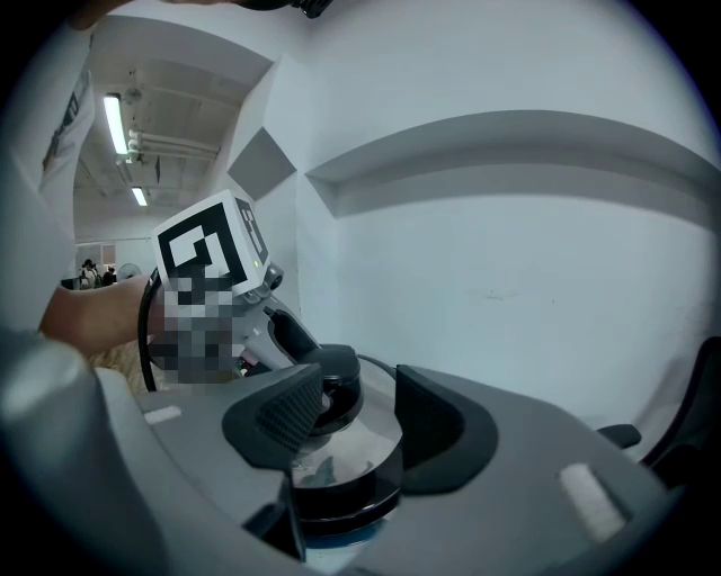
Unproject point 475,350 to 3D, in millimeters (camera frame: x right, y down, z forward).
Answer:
(351, 198, 438)

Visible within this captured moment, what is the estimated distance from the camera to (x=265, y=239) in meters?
0.700

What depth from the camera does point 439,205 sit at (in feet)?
1.517

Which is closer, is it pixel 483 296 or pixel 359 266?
pixel 483 296

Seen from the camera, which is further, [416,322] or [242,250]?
[416,322]

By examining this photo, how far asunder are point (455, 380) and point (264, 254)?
0.146 m

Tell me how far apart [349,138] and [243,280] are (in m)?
0.560

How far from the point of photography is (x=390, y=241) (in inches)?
22.43

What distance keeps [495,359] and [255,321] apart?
23.44 inches

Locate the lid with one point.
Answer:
(337, 450)

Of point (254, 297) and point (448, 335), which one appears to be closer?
point (254, 297)

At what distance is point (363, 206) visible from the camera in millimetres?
614

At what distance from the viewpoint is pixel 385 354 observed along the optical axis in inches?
24.38

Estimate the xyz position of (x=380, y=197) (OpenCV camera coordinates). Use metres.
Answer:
(0.074, -0.314, 0.571)

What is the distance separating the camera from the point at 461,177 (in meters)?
0.412

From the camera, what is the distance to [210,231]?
75mm

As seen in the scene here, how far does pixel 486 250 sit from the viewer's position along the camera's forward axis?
0.405 meters

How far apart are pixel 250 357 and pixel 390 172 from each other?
651mm
